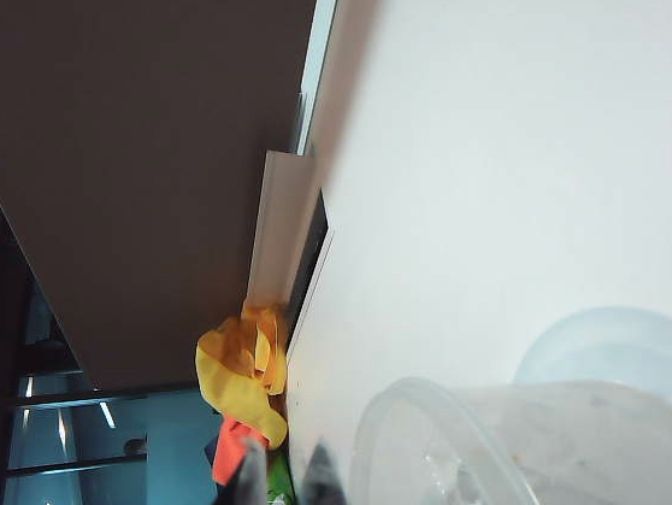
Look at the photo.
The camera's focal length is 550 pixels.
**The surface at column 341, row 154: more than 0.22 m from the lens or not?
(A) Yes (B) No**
(A) Yes

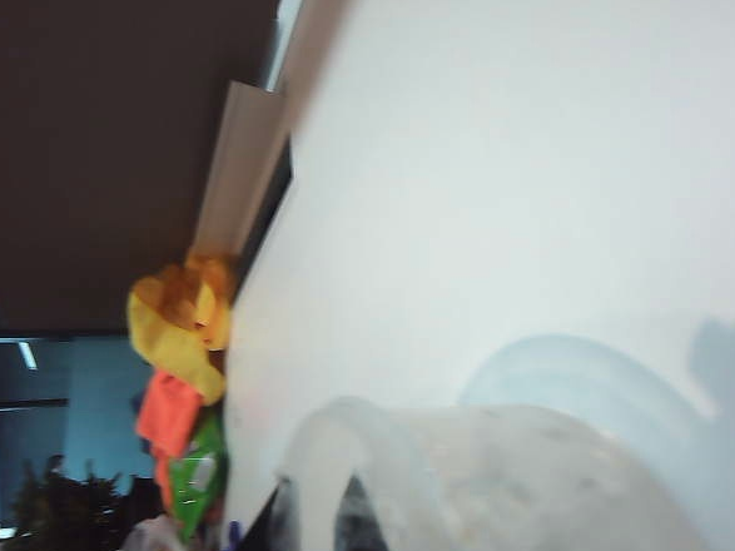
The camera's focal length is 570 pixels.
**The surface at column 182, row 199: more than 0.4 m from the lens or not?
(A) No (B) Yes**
(B) Yes

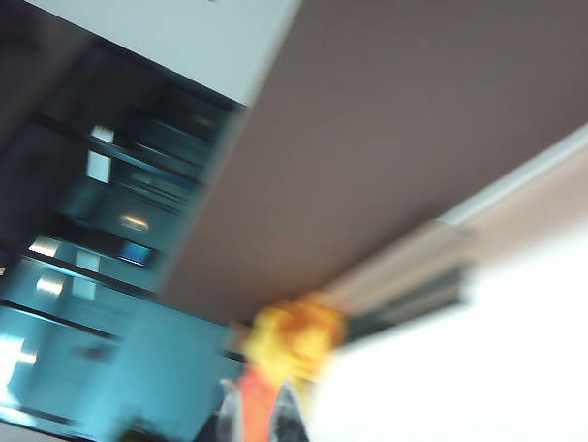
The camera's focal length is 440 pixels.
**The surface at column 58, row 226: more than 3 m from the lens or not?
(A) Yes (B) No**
(A) Yes

